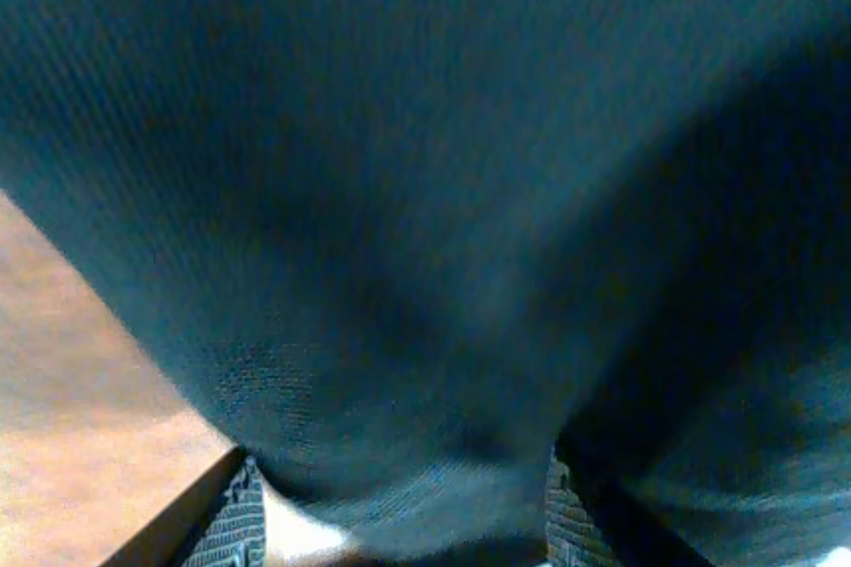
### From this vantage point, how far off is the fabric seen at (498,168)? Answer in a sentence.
The fabric seen at (498,168) is at a depth of 7.4 centimetres.

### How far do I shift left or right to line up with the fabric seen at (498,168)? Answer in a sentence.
Lining my fingers up with the fabric seen at (498,168) takes a sideways move of 1.1 centimetres right.

